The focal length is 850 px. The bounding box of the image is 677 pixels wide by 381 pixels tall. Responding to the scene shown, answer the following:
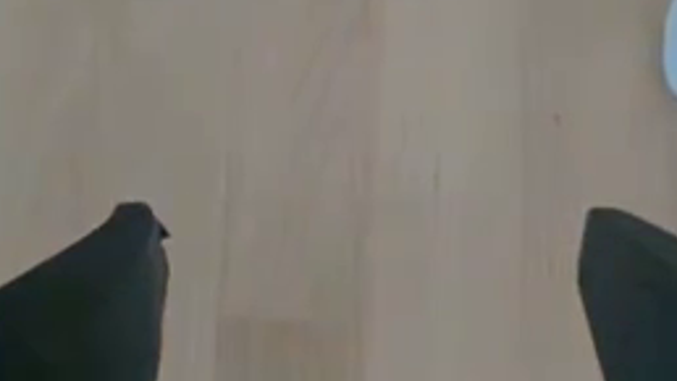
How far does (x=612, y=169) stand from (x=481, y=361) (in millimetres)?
73

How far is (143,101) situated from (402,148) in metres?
0.085

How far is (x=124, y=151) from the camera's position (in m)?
0.273

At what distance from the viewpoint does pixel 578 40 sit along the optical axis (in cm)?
27.6

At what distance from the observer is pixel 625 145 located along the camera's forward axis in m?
0.274

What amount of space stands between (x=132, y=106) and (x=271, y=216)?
0.190 feet

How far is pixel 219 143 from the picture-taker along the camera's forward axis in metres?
0.274

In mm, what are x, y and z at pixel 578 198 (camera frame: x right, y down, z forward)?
(75, 2, 273)

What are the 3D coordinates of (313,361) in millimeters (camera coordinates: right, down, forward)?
(-8, 52, 270)

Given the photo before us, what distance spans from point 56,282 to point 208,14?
0.668 ft

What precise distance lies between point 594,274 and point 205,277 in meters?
0.182

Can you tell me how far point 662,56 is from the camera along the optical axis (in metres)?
0.276

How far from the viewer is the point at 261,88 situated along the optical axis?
0.275 metres

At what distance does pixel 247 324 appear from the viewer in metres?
0.270

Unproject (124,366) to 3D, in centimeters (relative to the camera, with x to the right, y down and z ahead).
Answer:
(-2.4, 1.9, 9.5)

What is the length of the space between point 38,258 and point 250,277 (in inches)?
2.70

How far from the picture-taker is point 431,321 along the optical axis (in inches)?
10.66

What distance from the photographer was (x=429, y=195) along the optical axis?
10.75 inches
